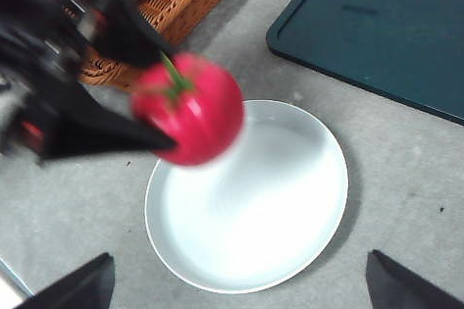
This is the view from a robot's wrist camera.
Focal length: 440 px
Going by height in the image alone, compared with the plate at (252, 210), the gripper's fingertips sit lower.
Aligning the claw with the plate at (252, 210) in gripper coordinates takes 1.0cm right and 11.1cm down.
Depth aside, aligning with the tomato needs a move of 2.8cm left and 0.4cm up.
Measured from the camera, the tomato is 26.0cm away.
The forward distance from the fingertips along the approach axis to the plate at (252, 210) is 24.3cm.
